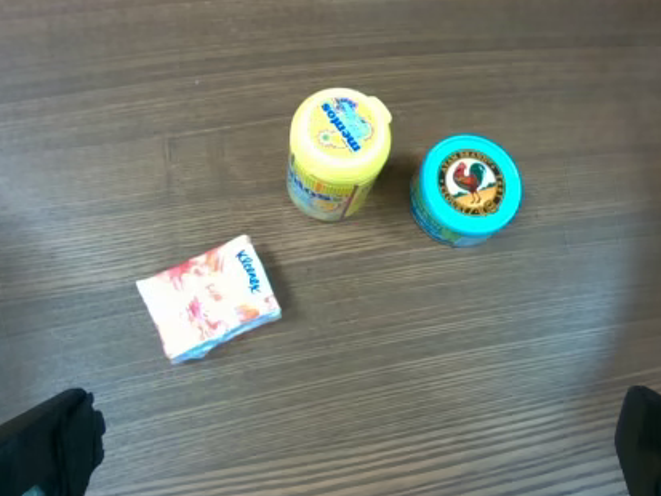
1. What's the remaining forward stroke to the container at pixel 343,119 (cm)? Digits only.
21.2
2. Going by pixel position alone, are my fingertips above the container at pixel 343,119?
Nope.
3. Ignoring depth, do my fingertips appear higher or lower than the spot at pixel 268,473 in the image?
Higher.
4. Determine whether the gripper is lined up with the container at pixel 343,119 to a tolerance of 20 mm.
Yep.
